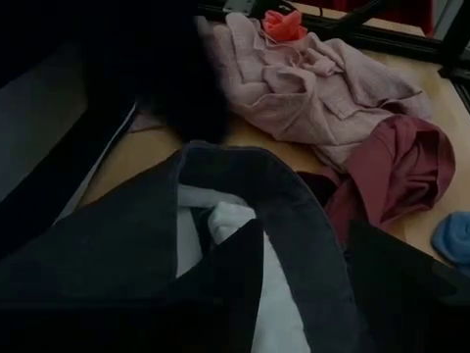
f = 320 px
Query: How far must the end effector move forward until its tips are level with the maroon garment at pixel column 395, row 181?
(1) 2 inches
(2) 1 inch
(3) 4 inches
(4) 8 inches
Result: (4)
Query: From the hand camera, give the pale pink garment at pixel column 313, row 92's vertical offset from the gripper centerline.
(1) 1 inch down
(2) 1 inch up
Result: (2)
Query: Where is the pale pink garment at pixel column 313, row 92 left-right relative to the gripper fingers, and how far?
(1) 1 inch to the right
(2) 1 inch to the left
Result: (1)
Query: Does reaching the maroon garment at pixel column 395, row 181 mean moving the hand left or right?
(1) right
(2) left
Result: (1)
Query: What forward distance along the gripper's pointing direction separates the fingertips from the pale pink garment at pixel column 313, row 92?
(1) 7 inches
(2) 11 inches
Result: (2)
